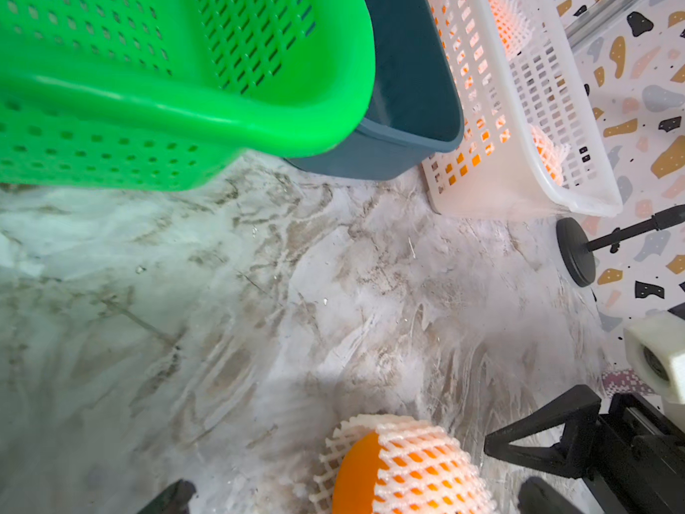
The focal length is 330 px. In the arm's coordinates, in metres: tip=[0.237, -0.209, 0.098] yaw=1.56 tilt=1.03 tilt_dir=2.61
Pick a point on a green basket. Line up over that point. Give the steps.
Green basket: pixel (81, 92)
Where the gripper would land: (236, 477)
Error right in the image ≈ -0.079 m
Error up in the image ≈ 0.077 m
Image right, in the arm's axes = (cos(yaw), sin(yaw)) = (cos(1.56), sin(1.56)) = (0.011, 1.000)
Image up, in the arm's axes = (-sin(yaw), cos(yaw)) = (-1.000, 0.011)
Move = error right · image right + error up · image up = -0.079 · (0.011, 1.000) + 0.077 · (-1.000, 0.011) = (-0.078, -0.078) m
New position = tip + move = (0.237, -0.209) + (-0.078, -0.078) = (0.159, -0.287) m
Distance to move = √((-0.078)² + (-0.078)²) = 0.110 m
Lined up before the move (within 0.02 m)? 0.110 ≥ 0.02, so no
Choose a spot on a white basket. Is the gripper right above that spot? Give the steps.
White basket: pixel (489, 181)
Where the gripper would land: (236, 477)
Error right in the image ≈ 0.150 m
Error up in the image ≈ 0.193 m
Image right, in the arm's axes = (cos(yaw), sin(yaw)) = (cos(1.56), sin(1.56)) = (0.011, 1.000)
Image up, in the arm's axes = (-sin(yaw), cos(yaw)) = (-1.000, 0.011)
Move = error right · image right + error up · image up = 0.150 · (0.011, 1.000) + 0.193 · (-1.000, 0.011) = (-0.191, 0.152) m
New position = tip + move = (0.237, -0.209) + (-0.191, 0.152) = (0.046, -0.057) m
Distance to move = √((-0.191)² + 0.152²) = 0.244 m
Lined up (within 0.02 m)? 0.244 ≥ 0.02, so no
